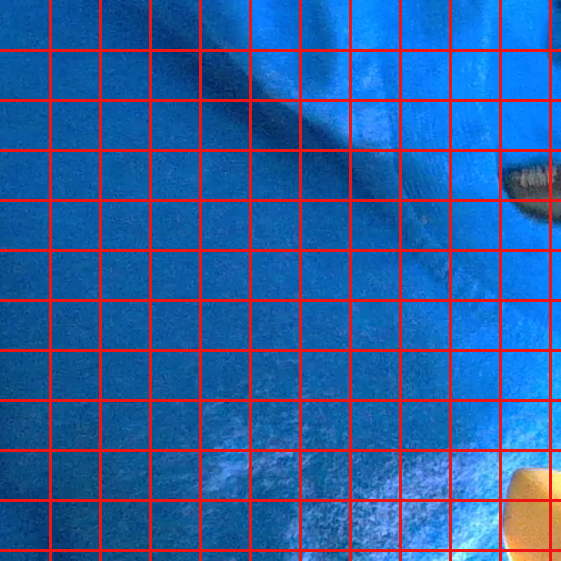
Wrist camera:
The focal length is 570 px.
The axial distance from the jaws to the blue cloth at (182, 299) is 0.5 centimeters.
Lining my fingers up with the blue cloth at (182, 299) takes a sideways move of 1.4 centimeters left.
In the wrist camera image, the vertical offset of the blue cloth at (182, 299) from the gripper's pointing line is 3.4 centimeters up.
